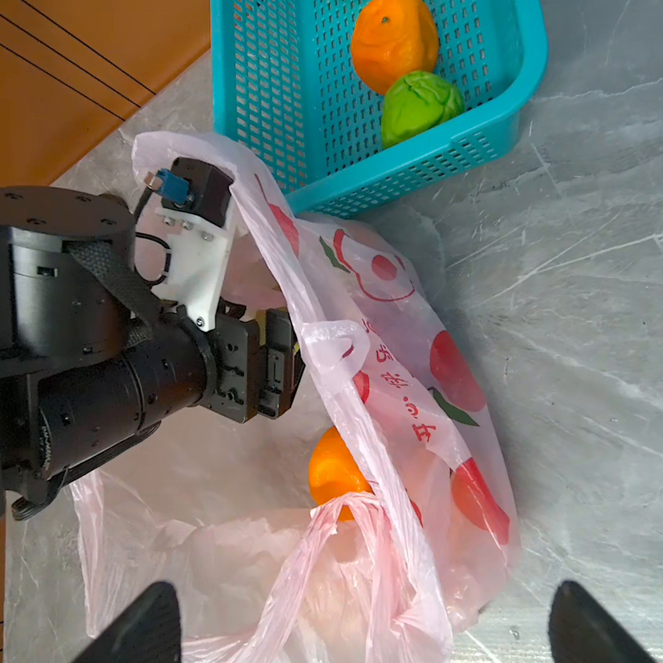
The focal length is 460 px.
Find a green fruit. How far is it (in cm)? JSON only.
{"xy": [421, 101], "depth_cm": 34.2}
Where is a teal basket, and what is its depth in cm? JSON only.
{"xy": [293, 104], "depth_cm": 46.6}
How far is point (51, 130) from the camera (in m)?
0.70
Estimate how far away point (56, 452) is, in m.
0.21
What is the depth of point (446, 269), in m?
0.39
